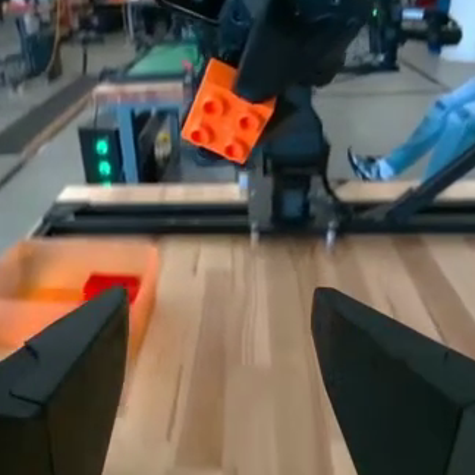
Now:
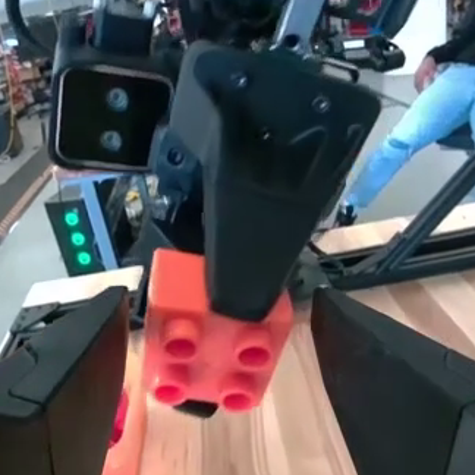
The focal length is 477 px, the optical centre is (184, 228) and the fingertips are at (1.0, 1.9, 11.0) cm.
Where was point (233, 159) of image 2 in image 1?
[272, 21]
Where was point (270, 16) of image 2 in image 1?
out of view
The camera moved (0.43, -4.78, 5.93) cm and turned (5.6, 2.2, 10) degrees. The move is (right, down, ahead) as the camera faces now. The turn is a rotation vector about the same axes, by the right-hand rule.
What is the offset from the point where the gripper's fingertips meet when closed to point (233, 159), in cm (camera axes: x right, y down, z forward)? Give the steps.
Match in image 1: (272, 21)
Lens distortion: small
Corrected for the turn = (272, 21) rotated by (-5.6, -2.2, -10) degrees = (219, 65)
Disparity in y = 65 - 159 = -94 px
Pixels from centre = 65 - 228 = -163 px
Depth = (focal length * move down - pixels from centre * move ahead) / disparity = (477 * (-4.78) - (-163) * 5.93) / (-94) = (-2280.06 - (-966.59)) / (-94) = -1313.47 / (-94) = 14.0 cm
Right of the camera = (x - centre x) * depth / focal length = (233 - 184) * 14.0 / 477 = 1.4 cm
Down from the camera = (y - centre y) * depth / focal length = (159 - 228) * 14.0 / 477 = -2.0 cm
From the fingertips = (right, down, depth) - fingertips = (1.4, -2.0, 14.0) - (1.0, 1.9, 11.0) = (0.4, -3.9, 3.0) cm
Is that point where the fingertips would close? no
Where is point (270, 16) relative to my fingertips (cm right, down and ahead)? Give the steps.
Match in image 1: out of view, so can't triangulate
Estimated depth ≈ 17.1 cm
Right of the camera = (x - centre x) * depth / focal length = (270 - 184) * 17.1 / 477 = 3.1 cm
Down from the camera = (y - centre y) * depth / focal length = (16 - 228) * 17.1 / 477 = -7.6 cm
From the fingertips = (right, down, depth) - fingertips = (3.1, -7.6, 17.1) - (1.0, 1.9, 11.0) = (2.1, -9.5, 6.1) cm
Is that point where the fingertips would close? no
